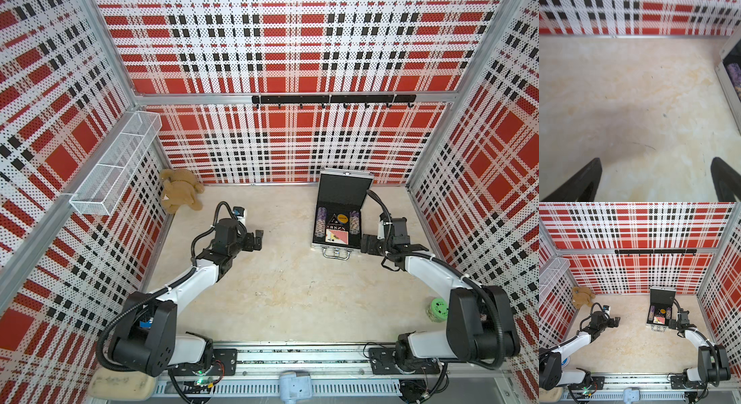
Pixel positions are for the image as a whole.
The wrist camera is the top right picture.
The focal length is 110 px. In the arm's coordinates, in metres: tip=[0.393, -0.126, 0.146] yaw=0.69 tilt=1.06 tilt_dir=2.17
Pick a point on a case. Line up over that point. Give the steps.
Case: pixel (737, 112)
Where the gripper would land: (643, 172)
Error right in the image: about 0.225 m
Error up in the image: about 0.119 m
Image right, in the arm's axes = (cos(yaw), sin(yaw)) = (cos(0.69), sin(0.69)) = (0.771, 0.637)
Image up, in the arm's axes = (-sin(yaw), cos(yaw)) = (-0.637, 0.771)
Move = error right * image right + error up * image up = 0.225 * (0.771, 0.637) + 0.119 * (-0.637, 0.771) = (0.098, 0.235) m
Goal = tip + move = (0.393, -0.126) + (0.098, 0.235) = (0.491, 0.109) m
Distance to move = sqrt(0.098^2 + 0.235^2) = 0.255 m
Lined up before moving (within 0.02 m)? 0.255 >= 0.02, so no
